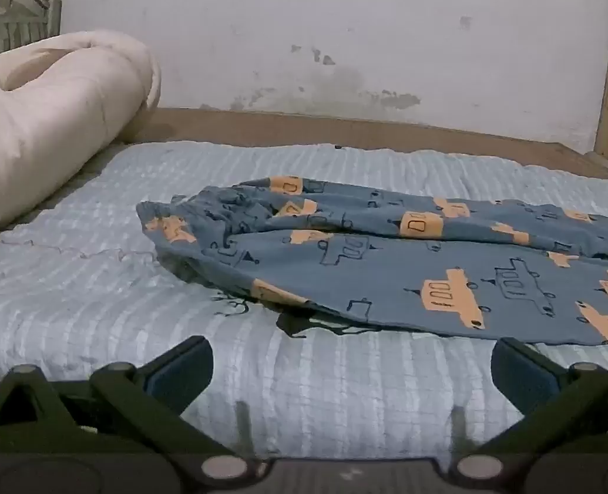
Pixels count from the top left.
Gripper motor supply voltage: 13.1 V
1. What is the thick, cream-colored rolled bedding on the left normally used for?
It is normally used to keep a person warm in bed.
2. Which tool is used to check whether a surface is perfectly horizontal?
A spirit level.
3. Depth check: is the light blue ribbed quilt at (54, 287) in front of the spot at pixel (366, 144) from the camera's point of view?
Yes.
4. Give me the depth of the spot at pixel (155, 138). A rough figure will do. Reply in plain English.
The range from the camera to the spot at pixel (155, 138) is 43 inches.
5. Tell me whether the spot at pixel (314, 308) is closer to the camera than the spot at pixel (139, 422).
No.
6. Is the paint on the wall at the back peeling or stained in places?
Yes, it is.
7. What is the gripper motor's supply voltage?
The gripper motor's supply voltage is 13.1 V.
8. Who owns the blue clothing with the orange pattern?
The photo can't show that.
